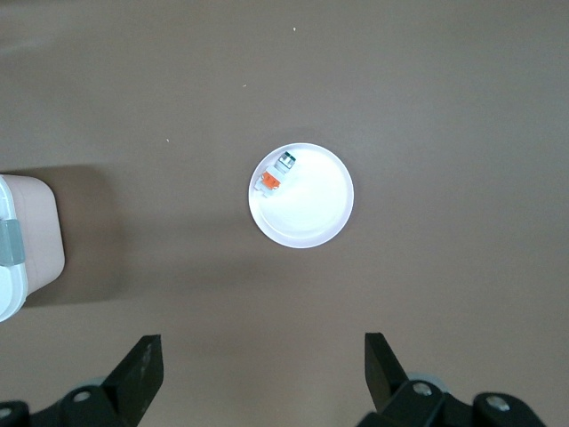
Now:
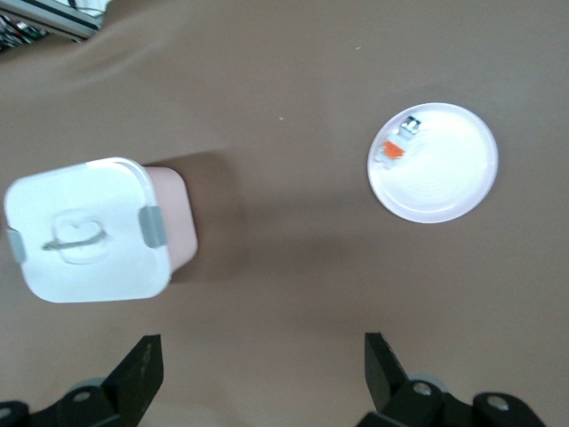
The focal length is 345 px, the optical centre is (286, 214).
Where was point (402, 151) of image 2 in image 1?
[278, 182]
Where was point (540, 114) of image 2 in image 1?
[386, 162]
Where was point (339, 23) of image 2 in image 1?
[228, 61]
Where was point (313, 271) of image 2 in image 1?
[191, 292]
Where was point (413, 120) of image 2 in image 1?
[289, 156]
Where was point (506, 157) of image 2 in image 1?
[361, 195]
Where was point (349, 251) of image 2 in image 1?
[228, 272]
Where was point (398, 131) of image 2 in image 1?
[276, 164]
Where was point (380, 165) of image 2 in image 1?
[259, 193]
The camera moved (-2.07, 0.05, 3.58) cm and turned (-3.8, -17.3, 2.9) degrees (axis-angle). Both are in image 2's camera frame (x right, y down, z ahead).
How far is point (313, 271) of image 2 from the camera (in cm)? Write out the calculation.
Match in image 1: (191, 292)
Lens distortion: small
Without the rotation = (191, 292) rotated by (3.8, 17.3, -2.9) degrees = (301, 268)
Shift in x = 301 - 313 = -12 px
Pixels from centre = 301 - 286 = 15 px
Depth = (focal length · move right - pixels from centre · move ahead) / shift = (345 · (-2.07) - 15 · 3.58) / (-12) = (-714.15 - 53.7) / (-12) = -767.85 / (-12) = 64.0 cm
